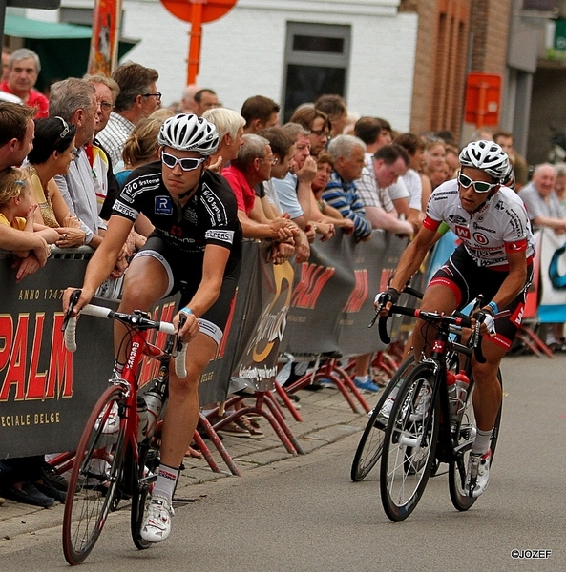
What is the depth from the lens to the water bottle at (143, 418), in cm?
1350.0
